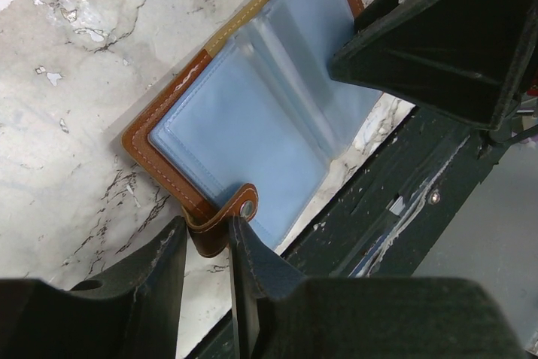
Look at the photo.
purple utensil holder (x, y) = not in frame
TCP lateral offset to the open card holder @ 256,133 (cm) = 2.3 to the right
